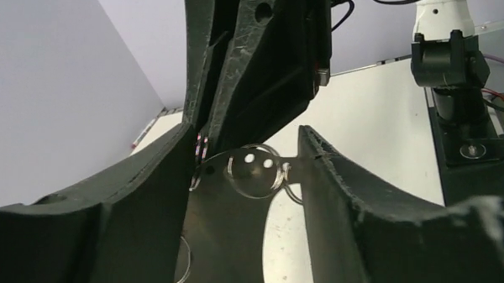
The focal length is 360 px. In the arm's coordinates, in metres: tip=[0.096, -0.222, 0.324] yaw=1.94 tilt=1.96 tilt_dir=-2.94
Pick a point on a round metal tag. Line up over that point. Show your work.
Round metal tag: pixel (258, 170)
Where the gripper would land: (254, 149)
Gap right in the picture ≈ -0.001 m
Gap up in the picture ≈ -0.007 m
Picture right, in the arm's axes = (cos(yaw), sin(yaw)) = (cos(1.94), sin(1.94)) = (-0.361, 0.933)
Picture up, in the arm's axes = (-sin(yaw), cos(yaw)) = (-0.933, -0.361)
Move = gap right * picture right + gap up * picture up = -0.001 * (-0.361, 0.933) + (-0.007) * (-0.933, -0.361) = (0.007, 0.002) m
Goal = tip + move = (0.096, -0.222) + (0.007, 0.002) = (0.103, -0.220) m
Length of the move = sqrt(0.007^2 + 0.002^2) = 0.007 m
Lined up before moving (within 0.02 m)? 0.007 < 0.02, so yes
